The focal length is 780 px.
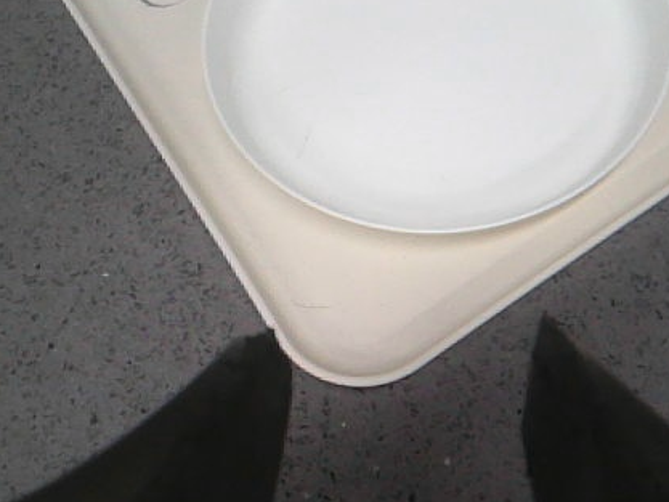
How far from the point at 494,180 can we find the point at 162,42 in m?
0.158

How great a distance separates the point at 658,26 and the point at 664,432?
255mm

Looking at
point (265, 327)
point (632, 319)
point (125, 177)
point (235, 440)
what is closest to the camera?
point (235, 440)

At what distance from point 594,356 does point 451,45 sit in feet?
0.460

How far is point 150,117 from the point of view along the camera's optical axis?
0.323m

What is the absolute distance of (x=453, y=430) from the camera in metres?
0.262

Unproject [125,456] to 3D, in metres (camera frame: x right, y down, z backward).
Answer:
(-0.021, 0.021, -0.085)

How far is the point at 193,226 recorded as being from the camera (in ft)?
1.011

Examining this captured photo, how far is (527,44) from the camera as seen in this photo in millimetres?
316

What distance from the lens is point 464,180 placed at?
295 mm

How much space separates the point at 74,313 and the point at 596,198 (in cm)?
19.7

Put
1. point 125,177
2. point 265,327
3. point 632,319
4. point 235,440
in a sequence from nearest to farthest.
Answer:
point 235,440, point 632,319, point 265,327, point 125,177

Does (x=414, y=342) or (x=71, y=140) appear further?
(x=71, y=140)

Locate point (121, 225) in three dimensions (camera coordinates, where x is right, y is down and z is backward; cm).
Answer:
(-8.2, -1.0, -31.3)

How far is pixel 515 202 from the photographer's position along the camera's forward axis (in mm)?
287

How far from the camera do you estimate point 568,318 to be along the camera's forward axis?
10.66 inches

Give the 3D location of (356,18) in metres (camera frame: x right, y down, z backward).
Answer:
(0.010, -0.100, -0.334)

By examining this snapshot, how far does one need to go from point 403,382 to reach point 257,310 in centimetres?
6.0

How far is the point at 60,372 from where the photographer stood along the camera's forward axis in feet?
0.958

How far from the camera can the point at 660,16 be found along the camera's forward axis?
300mm

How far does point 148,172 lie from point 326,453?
0.133m

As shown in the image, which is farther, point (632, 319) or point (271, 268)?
point (271, 268)

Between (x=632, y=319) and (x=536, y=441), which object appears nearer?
(x=536, y=441)
